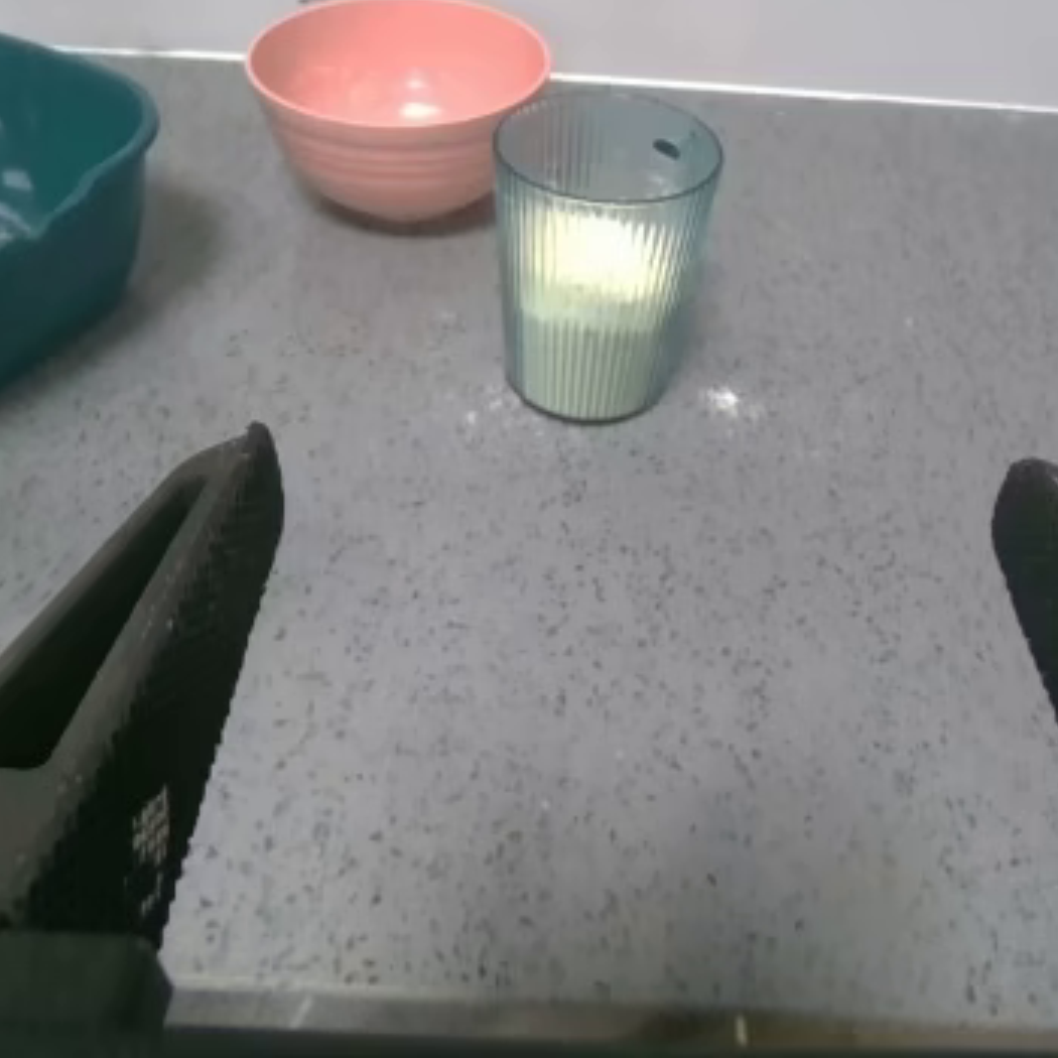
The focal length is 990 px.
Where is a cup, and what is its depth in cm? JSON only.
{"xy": [609, 258], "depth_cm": 34.8}
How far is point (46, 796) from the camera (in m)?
0.070
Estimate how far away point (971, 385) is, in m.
0.444
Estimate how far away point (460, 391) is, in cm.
42.5
